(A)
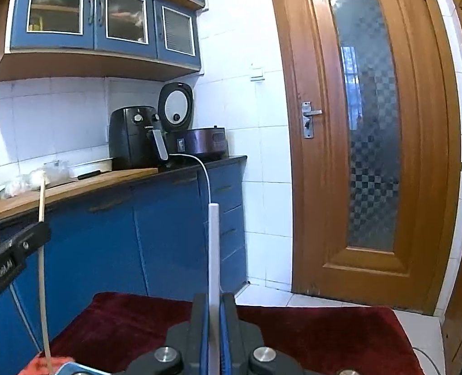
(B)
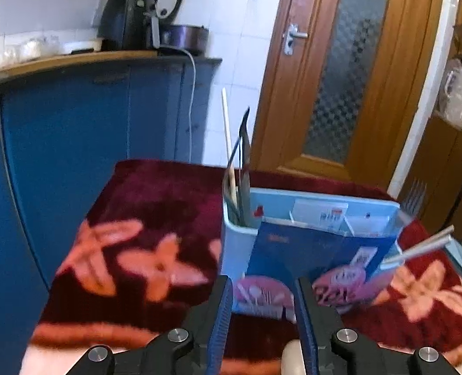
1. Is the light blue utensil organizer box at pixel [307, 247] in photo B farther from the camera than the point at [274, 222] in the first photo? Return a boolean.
False
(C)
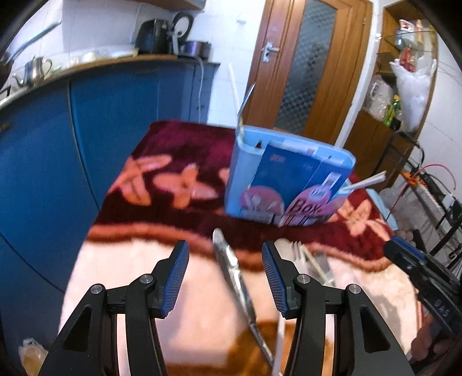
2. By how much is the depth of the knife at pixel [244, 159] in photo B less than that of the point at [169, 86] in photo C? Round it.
55cm
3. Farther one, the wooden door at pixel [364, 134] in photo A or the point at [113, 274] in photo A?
The wooden door at pixel [364, 134] in photo A
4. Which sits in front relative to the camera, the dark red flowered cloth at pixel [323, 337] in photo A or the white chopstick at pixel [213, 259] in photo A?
The white chopstick
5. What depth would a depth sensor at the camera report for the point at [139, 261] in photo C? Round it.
17cm
